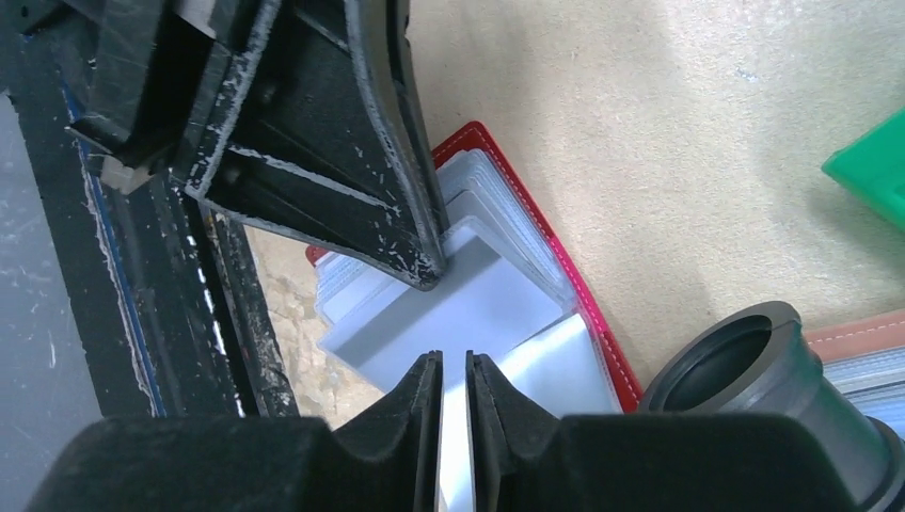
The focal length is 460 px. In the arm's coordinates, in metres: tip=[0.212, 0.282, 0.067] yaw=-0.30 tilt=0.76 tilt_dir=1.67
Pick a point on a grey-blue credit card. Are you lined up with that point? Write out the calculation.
Grey-blue credit card: at (470, 299)
Spot straight below the gripper: (500, 337)
Error right in the image ≈ -0.005 m
Error up in the image ≈ 0.020 m
Image right, in the arm's axes = (cos(yaw), sin(yaw)) = (cos(-0.30), sin(-0.30)) = (0.955, -0.296)
Image up, in the arm's axes = (-sin(yaw), cos(yaw)) = (0.296, 0.955)
Move = error right × image right + error up × image up = -0.005 × (0.955, -0.296) + 0.020 × (0.296, 0.955) = (0.001, 0.021) m
Goal = tip + move = (0.212, 0.282) + (0.001, 0.021) = (0.213, 0.303) m
Distance to move = √(0.001² + 0.021²) = 0.021 m
Lined up (within 0.02 m)? 0.021 ≥ 0.02, so no
